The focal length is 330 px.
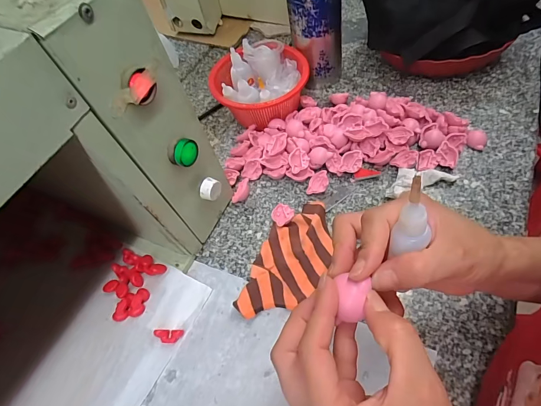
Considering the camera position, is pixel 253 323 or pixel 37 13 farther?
pixel 253 323

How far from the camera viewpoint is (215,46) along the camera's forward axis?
0.688 meters

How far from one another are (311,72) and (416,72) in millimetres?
175

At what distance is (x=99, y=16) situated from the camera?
235mm

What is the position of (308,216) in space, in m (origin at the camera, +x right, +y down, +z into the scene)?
(0.051, 0.018, 0.435)

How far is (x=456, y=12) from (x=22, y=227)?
0.665 meters

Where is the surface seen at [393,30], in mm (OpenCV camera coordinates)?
(190, -264, 497)

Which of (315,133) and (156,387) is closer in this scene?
(156,387)

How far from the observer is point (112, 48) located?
25.2 centimetres

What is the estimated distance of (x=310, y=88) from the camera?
0.575 m

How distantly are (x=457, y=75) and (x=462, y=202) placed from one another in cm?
24.8

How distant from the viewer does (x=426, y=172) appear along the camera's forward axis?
16.81 inches

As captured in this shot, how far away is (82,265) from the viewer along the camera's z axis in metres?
0.437

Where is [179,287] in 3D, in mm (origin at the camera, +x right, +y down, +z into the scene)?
(-106, 100, 406)

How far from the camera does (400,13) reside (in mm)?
491

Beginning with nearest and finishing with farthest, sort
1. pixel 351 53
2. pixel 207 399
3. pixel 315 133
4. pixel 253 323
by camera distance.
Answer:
pixel 207 399 → pixel 253 323 → pixel 315 133 → pixel 351 53

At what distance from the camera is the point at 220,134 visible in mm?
554

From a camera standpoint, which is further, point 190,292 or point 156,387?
point 190,292

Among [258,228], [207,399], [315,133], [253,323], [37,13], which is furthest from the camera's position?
[315,133]

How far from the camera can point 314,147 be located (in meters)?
0.475

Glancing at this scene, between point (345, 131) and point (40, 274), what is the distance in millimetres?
432

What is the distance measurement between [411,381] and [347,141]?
0.359 m

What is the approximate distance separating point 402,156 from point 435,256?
294 mm
